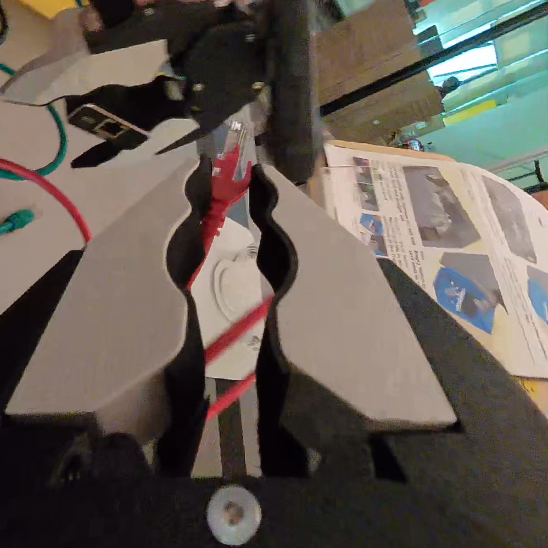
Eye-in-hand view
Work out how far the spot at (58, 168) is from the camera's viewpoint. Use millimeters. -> approx. 391 millimeters
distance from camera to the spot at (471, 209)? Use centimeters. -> approx. 58.0 centimeters
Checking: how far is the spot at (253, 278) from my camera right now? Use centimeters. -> approx. 65.8 centimeters
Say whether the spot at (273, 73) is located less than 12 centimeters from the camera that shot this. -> no
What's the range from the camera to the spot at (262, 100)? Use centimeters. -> approx. 88.3 centimeters
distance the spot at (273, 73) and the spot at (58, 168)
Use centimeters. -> approx. 26.2 centimeters
